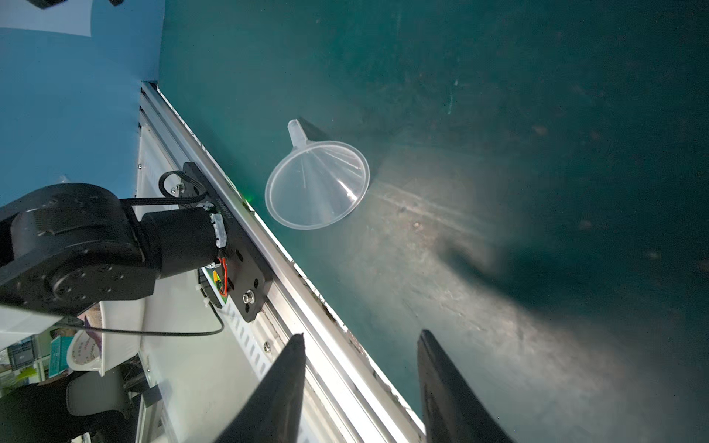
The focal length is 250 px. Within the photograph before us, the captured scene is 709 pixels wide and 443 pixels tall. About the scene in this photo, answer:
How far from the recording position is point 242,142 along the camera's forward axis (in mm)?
254

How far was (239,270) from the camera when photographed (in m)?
0.256

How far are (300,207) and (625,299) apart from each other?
6.26 inches

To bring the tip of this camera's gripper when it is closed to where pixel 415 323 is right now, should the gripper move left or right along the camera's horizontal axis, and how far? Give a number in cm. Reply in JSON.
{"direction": "right", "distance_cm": 3.8}

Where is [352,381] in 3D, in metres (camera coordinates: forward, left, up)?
(0.193, 0.003, -0.130)

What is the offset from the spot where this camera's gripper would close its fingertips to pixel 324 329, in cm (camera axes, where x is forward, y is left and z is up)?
(11.3, 2.6, -4.8)

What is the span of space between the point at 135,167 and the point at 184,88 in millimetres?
267

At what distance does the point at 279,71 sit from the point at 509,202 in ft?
0.644

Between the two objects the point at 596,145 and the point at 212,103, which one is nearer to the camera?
the point at 596,145

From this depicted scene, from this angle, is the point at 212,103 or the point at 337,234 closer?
the point at 337,234

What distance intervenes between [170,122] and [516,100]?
0.433m

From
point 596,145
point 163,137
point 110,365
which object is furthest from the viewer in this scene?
point 110,365

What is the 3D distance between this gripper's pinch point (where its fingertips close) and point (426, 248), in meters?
0.072

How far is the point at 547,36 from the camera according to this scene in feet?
0.348

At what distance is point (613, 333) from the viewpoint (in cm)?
10.1

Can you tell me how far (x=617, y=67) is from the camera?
3.72 inches

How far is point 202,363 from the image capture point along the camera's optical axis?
368mm

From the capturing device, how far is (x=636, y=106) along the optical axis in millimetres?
92

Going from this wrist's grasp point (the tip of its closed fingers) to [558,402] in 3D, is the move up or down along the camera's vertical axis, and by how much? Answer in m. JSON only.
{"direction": "down", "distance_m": 0.035}

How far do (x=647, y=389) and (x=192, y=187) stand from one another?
387mm

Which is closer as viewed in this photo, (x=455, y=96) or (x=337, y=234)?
(x=455, y=96)

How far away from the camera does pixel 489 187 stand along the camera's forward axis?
124 mm

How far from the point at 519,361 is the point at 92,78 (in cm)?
60.7

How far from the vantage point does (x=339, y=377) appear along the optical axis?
0.657 feet

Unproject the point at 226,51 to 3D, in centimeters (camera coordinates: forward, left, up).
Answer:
(25.8, 13.6, 14.8)

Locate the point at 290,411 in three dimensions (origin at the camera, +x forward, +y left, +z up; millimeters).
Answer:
(77, 21, -61)

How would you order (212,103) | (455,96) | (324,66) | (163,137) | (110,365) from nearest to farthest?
(455,96), (324,66), (212,103), (163,137), (110,365)
